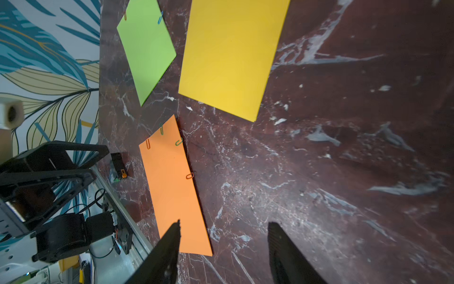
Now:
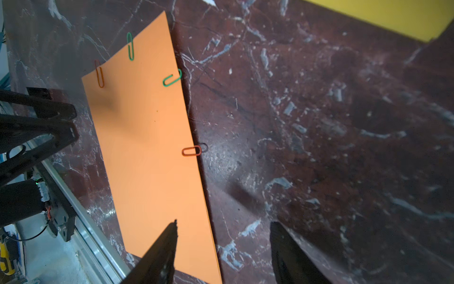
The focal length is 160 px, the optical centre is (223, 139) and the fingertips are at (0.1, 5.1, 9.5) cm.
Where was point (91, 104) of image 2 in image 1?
[143, 158]
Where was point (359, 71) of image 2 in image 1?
[239, 133]
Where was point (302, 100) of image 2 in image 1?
[226, 146]
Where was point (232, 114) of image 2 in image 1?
[204, 155]
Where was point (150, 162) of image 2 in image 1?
[172, 186]
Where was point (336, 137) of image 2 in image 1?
[239, 160]
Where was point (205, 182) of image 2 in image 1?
[198, 191]
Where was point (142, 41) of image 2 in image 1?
[166, 125]
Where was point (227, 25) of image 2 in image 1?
[197, 118]
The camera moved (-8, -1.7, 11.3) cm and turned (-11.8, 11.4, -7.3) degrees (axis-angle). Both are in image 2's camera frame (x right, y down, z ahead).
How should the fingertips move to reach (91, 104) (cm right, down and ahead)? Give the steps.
In image 1: (143, 158)
Lens distortion: small
With the camera's turn undone = (143, 158) rotated by (11.8, -11.4, 7.3) degrees = (98, 111)
Parallax in x = 98 - 91 = 7 px, too small to triangulate
Depth by eye: about 19.3 cm
Right of the camera: about -16.0 cm
Down from the camera: about -4.0 cm
Offset = (right, down, depth) - fingertips = (-16.0, -4.0, 19.3) - (0.1, 5.1, 9.5) = (-16.1, -9.1, 9.8) cm
Would the fingertips close on that exact spot? no
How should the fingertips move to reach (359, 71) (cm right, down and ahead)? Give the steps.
In image 1: (239, 133)
Lens distortion: small
With the camera's turn undone = (239, 133) rotated by (11.8, -11.4, 7.3) degrees = (210, 99)
Parallax in x = 210 - 359 = -149 px
Pixels from centre = 210 - 223 = -13 px
Depth = (focal length * move right - pixels from centre * move ahead) / parallax = (160 * (-8) - (-13) * 11.3) / (-149) = (-1280 - (-146.9)) / (-149) = -1133.1 / (-149) = 7.6 cm
Right of the camera: about 6.5 cm
Down from the camera: about -3.0 cm
Offset = (right, down, depth) - fingertips = (6.5, -3.0, 7.6) - (0.1, 5.1, 9.5) = (6.4, -8.1, -1.9) cm
Would the fingertips close on that exact spot? no
